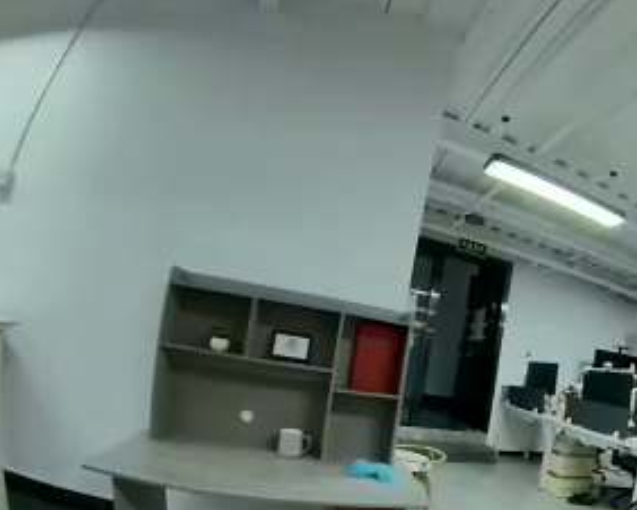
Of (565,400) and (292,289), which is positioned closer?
(292,289)

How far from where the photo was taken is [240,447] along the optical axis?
1208 mm

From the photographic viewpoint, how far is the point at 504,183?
2.742 meters

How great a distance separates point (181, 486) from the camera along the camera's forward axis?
0.819m

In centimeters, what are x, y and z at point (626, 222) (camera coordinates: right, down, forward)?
(262.8, -48.6, 227.7)

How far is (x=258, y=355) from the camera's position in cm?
133.5

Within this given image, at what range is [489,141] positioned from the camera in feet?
7.912

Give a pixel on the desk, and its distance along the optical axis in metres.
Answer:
[251,470], 0.985 metres

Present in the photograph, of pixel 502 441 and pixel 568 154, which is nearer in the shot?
pixel 568 154

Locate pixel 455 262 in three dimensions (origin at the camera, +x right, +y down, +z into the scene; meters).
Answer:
(1.854, 0.053, 4.566)

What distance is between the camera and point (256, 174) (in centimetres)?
153.0

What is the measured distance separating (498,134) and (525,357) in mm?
2935

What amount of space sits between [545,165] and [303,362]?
7.938 feet

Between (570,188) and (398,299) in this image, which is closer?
(398,299)

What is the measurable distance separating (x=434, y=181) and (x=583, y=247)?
6.144ft

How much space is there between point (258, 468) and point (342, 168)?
120.0 centimetres

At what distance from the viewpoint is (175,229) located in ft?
4.850

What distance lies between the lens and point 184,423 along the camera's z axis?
127.5cm
